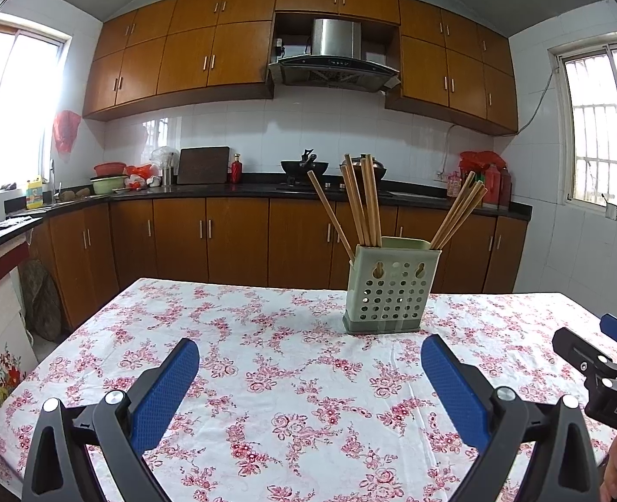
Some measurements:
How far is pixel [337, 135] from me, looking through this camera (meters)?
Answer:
1.94 metres
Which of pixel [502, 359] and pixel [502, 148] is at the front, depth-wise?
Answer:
pixel [502, 359]
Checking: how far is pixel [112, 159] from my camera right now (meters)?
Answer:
1.90 metres
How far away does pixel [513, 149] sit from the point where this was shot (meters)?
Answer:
1.66 metres
